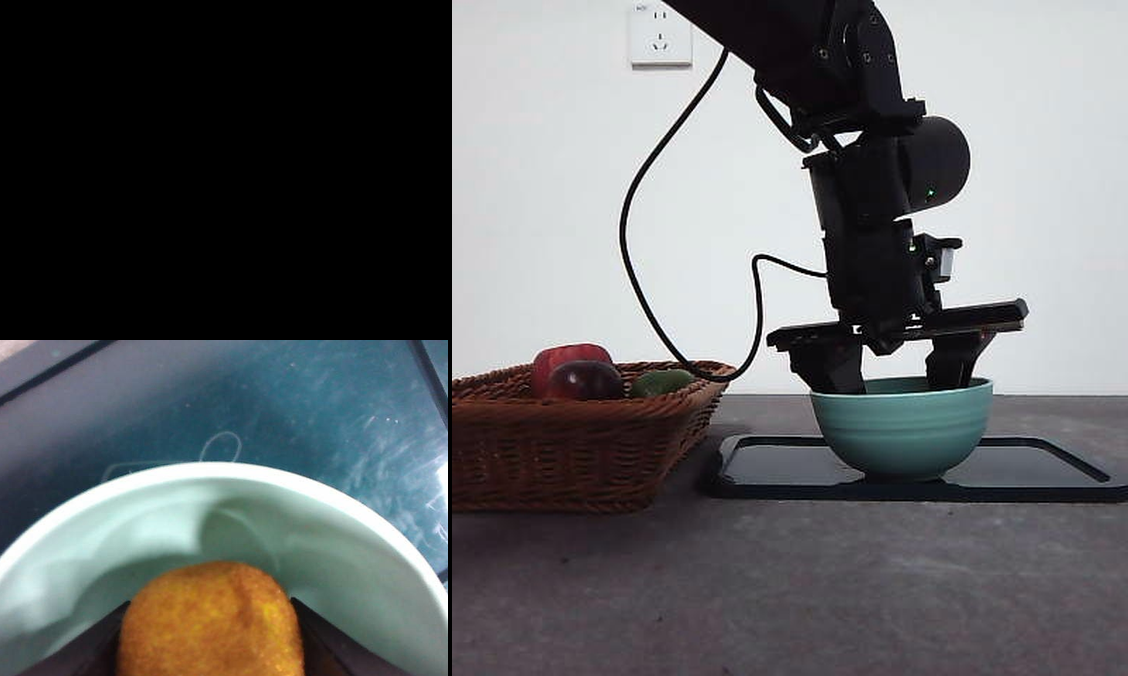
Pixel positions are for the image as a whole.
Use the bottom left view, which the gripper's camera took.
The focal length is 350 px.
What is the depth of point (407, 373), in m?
0.139
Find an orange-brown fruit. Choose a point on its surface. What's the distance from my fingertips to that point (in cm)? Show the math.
Where the fingertips would meet: at (214, 610), depth ≈ 12.3 cm
Orange-brown fruit: at (210, 642), depth ≈ 8.8 cm
Forward = object depth - fingertip depth = 8.8 - 12.3 = -3.5 cm
Right of the fingertips ≈ -0.1 cm
Down from the fingertips ≈ 0.0 cm
Distance = √(forward² + right² + down²) = √((-3.5)² + (-0.1)² + 0.0²) = 3.5 cm
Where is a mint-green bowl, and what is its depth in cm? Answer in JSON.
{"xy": [152, 518], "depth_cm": 11.7}
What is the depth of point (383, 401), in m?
0.140
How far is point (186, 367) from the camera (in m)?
0.132
